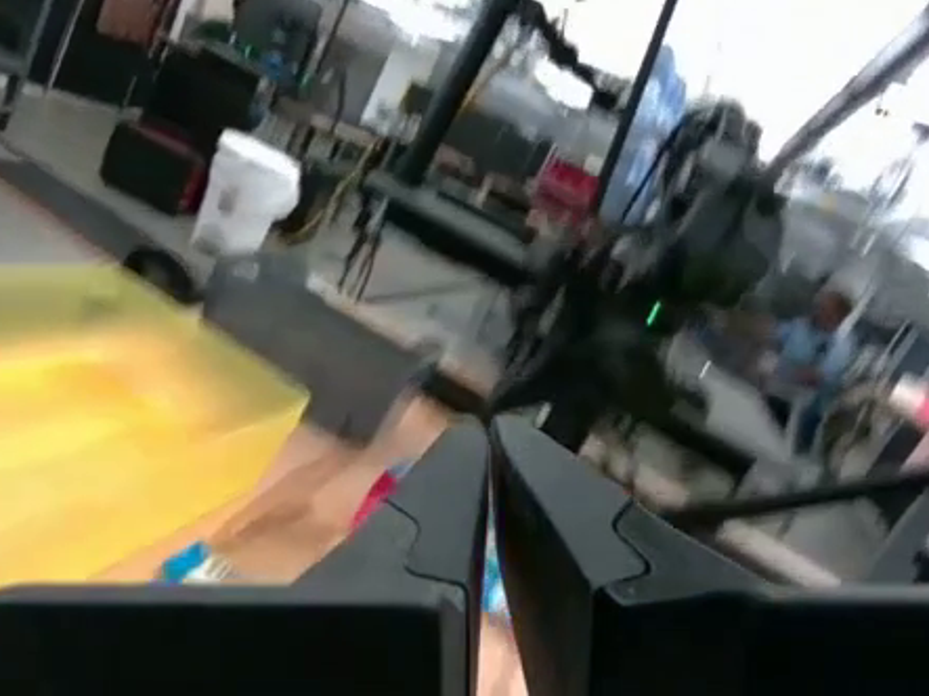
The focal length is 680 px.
How much approach distance remains between the fingertips and the yellow tray near x=9, y=416?
[A] 24.7 centimetres
[B] 52.8 centimetres
[A]

Left/right offset of the yellow tray near x=9, y=416 with respect to the end effector?
[A] right by 25.0 centimetres
[B] left by 25.0 centimetres
[B]

